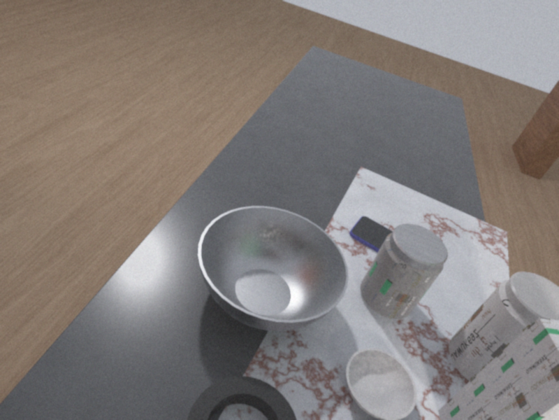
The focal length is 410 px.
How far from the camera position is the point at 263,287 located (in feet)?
1.875

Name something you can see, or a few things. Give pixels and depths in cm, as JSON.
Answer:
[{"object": "jar", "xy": [502, 320], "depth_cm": 47.9}, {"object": "bowl", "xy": [381, 384], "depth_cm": 50.1}]

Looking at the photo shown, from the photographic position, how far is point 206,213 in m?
0.665

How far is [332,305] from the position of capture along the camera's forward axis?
1.640 ft

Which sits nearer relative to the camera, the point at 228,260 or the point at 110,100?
the point at 228,260

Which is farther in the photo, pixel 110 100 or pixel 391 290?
pixel 110 100

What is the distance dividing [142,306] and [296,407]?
21.9cm

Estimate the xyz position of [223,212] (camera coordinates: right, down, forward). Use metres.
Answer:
(-0.092, 0.004, 0.677)

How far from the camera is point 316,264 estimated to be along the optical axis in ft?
1.928

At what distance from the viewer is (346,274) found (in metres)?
0.529

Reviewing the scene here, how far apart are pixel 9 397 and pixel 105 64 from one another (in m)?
2.333

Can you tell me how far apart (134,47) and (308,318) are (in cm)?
265.7

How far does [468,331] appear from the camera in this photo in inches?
20.91

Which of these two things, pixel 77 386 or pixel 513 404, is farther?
pixel 77 386

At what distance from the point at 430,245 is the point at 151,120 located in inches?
70.00

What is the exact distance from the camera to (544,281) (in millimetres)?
498

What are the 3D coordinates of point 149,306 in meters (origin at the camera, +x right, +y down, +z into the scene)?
(-0.162, 0.120, 0.510)

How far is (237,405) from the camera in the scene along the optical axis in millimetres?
444
